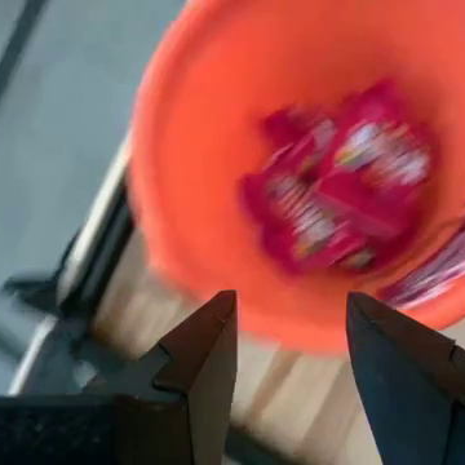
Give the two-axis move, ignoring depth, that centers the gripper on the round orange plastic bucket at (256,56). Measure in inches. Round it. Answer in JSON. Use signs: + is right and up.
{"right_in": 0, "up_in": 3}

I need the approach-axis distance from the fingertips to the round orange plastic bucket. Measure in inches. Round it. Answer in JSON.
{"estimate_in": 5}

